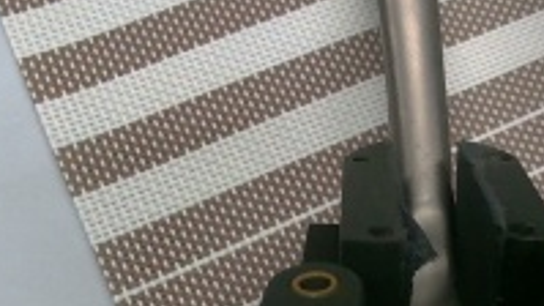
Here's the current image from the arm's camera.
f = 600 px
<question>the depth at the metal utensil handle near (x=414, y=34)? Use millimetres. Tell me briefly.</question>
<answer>The metal utensil handle near (x=414, y=34) has a depth from the camera of 122 millimetres.</answer>
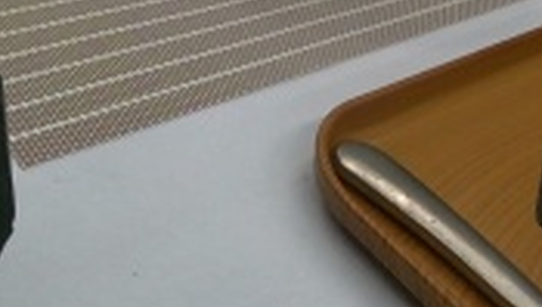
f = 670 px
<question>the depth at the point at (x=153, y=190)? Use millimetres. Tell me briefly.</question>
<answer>The point at (x=153, y=190) has a depth from the camera of 189 millimetres.</answer>
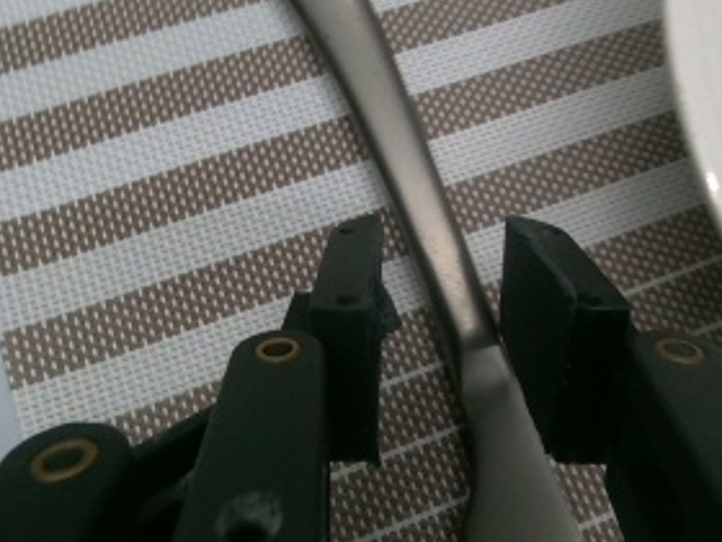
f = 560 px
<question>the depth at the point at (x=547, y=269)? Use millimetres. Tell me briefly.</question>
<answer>The point at (x=547, y=269) has a depth from the camera of 78 millimetres.</answer>
